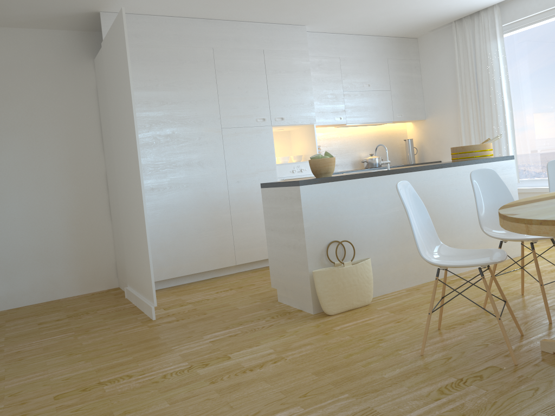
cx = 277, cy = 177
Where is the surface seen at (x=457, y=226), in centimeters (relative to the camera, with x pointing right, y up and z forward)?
(154, -42, 412)

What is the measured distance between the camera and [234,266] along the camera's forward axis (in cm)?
514

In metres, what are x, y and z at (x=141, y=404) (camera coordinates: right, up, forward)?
(-0.64, -1.07, 2.25)

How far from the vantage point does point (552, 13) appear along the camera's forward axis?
17.0 feet

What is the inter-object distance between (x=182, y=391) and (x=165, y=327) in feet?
3.73

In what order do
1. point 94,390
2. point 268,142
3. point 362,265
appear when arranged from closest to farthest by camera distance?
point 94,390 < point 362,265 < point 268,142

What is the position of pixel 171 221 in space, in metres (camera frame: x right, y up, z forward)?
(-1.05, -0.44, 4.74)

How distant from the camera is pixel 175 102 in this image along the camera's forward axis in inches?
190

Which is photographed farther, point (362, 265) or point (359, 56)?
point (359, 56)

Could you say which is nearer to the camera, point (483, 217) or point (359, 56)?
point (483, 217)

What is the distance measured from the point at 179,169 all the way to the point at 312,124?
1710mm

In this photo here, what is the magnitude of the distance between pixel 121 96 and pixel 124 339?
191cm

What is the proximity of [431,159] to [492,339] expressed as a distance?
4428 millimetres

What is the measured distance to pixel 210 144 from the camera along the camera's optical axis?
4.98 m

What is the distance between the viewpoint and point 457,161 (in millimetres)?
4296

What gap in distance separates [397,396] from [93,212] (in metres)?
3.82

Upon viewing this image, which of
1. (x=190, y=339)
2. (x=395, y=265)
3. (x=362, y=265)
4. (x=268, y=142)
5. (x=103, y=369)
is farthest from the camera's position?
(x=268, y=142)

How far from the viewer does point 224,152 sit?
505 centimetres

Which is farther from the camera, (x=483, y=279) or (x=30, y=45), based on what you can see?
(x=30, y=45)

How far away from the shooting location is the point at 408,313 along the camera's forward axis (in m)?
3.18

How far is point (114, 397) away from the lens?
2.37 m

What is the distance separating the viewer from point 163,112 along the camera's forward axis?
15.6ft

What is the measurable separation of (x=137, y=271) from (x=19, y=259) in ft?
4.66
